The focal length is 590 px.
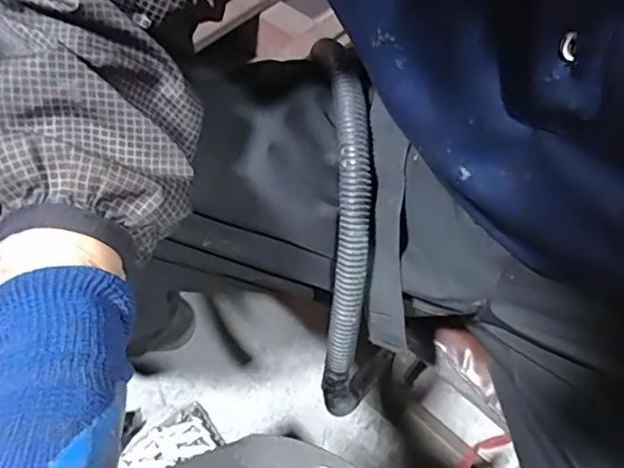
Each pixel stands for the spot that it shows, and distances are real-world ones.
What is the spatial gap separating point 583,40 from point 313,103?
204 millimetres

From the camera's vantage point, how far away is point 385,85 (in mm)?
258

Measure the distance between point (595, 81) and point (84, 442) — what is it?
0.205m

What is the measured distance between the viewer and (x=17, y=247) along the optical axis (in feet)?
0.734

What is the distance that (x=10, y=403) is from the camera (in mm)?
184

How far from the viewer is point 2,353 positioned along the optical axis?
0.661 ft

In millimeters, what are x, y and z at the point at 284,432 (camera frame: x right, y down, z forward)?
(-32, 227, 674)

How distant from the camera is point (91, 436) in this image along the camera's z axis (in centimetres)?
18.2

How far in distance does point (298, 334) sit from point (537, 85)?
558mm

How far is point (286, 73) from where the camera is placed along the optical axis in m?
0.398

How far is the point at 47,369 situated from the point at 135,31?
15.6cm

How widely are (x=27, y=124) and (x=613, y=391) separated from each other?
0.326m

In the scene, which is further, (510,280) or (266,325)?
(266,325)

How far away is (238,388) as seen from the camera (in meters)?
0.701

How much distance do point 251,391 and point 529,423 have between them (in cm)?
39.5

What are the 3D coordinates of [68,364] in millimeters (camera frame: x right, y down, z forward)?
(-80, 43, 196)

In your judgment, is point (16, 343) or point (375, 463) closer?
point (16, 343)

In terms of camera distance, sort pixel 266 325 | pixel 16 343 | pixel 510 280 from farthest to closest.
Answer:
pixel 266 325, pixel 510 280, pixel 16 343

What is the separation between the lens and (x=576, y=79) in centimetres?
20.7

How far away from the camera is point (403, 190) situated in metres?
0.369

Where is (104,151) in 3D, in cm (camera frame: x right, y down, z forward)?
(-9.0, -3.6, 25.9)

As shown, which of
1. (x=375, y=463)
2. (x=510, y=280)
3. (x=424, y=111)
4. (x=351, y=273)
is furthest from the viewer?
(x=375, y=463)
